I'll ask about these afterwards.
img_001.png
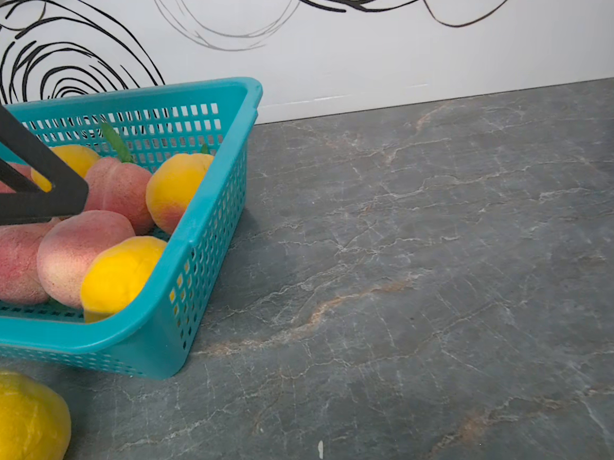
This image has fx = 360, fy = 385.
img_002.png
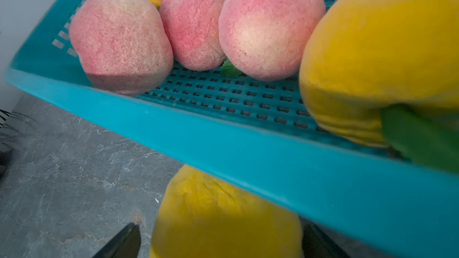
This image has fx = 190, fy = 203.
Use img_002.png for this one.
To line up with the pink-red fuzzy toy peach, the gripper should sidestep left.
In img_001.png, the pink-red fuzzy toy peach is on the left.
